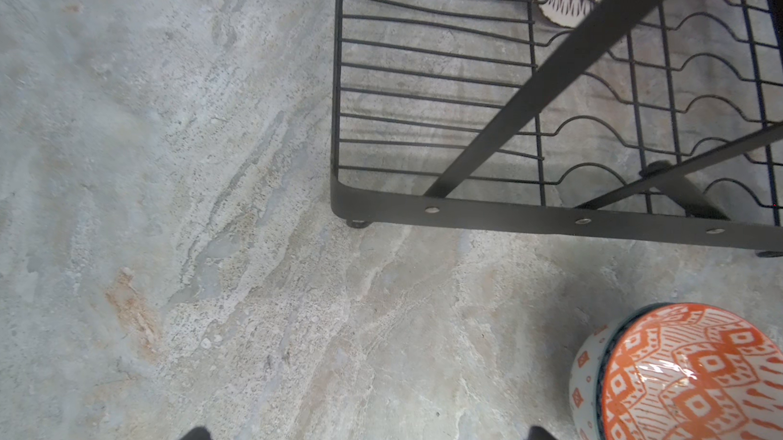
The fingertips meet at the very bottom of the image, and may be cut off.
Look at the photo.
fingertips → the bowl at (705, 404) (millimeters)	254
fingertips → the rack at (619, 128) (millimeters)	320
